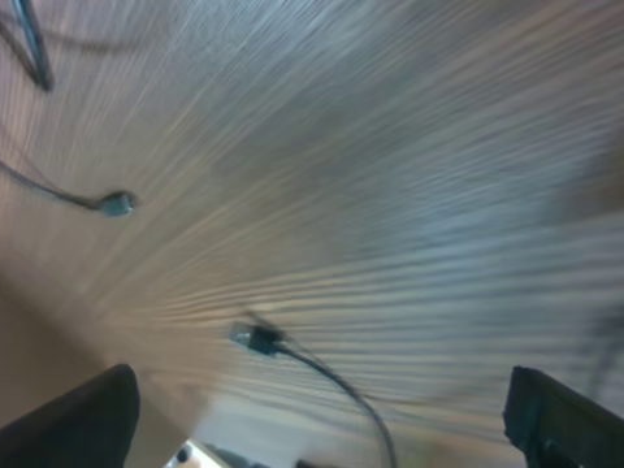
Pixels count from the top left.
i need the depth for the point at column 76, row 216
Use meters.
Roughly 0.272 meters
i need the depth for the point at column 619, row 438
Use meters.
Roughly 0.061 meters
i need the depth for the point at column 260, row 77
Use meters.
Roughly 0.117 meters
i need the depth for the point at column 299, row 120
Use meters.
Roughly 0.120 meters
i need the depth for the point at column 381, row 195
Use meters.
Roughly 0.123 meters
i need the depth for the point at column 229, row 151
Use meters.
Roughly 0.146 meters
